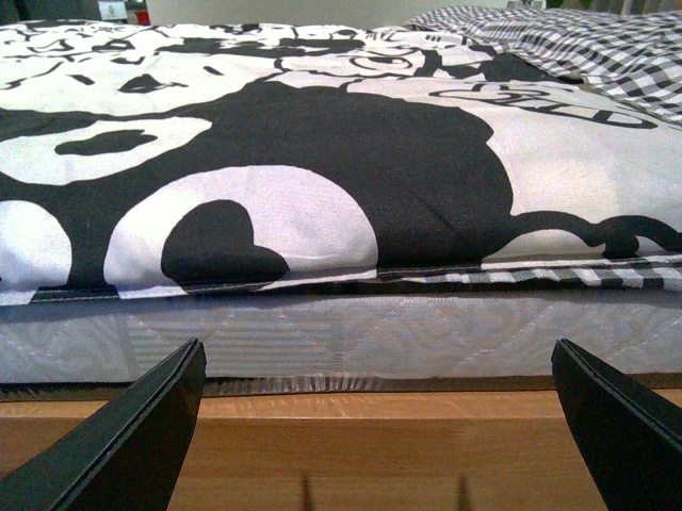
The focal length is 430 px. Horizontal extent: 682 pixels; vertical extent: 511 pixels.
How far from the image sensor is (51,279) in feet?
0.59

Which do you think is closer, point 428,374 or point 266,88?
point 428,374

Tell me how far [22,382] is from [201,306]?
0.11 m

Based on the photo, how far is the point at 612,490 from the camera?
0.08 meters

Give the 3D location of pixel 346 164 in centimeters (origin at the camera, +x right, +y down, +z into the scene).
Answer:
(0.3, -4.6, 20.5)

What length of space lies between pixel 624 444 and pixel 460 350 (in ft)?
0.43

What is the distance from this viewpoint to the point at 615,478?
0.08 metres

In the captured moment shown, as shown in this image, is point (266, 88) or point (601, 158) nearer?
point (601, 158)

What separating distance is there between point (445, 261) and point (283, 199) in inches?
3.06

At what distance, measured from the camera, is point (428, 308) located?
0.638 feet

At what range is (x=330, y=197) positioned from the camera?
190 millimetres

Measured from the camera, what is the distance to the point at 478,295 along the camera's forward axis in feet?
0.63

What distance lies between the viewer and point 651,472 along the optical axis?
7.1 centimetres

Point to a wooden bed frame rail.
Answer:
(341,448)

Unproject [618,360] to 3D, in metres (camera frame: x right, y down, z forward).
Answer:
(0.136, 0.049, 0.207)

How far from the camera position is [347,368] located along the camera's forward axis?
0.21 meters

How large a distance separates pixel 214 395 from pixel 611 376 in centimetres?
17.8
